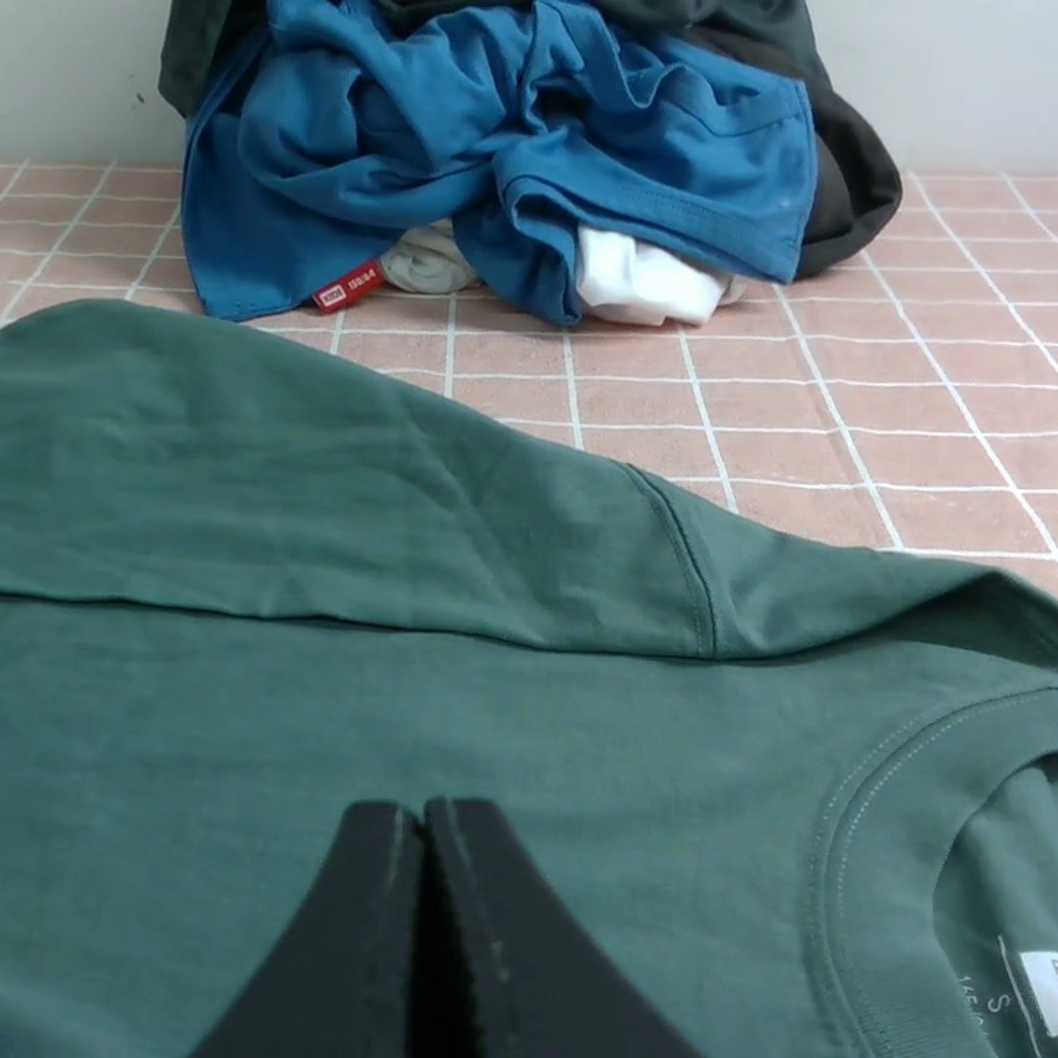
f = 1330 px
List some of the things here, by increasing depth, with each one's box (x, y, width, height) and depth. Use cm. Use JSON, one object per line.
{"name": "blue cloth", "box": [182, 0, 634, 325], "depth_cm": 54.3}
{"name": "white cloth", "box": [575, 226, 170, 100], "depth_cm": 54.4}
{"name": "white cloth", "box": [379, 220, 99, 75], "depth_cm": 59.4}

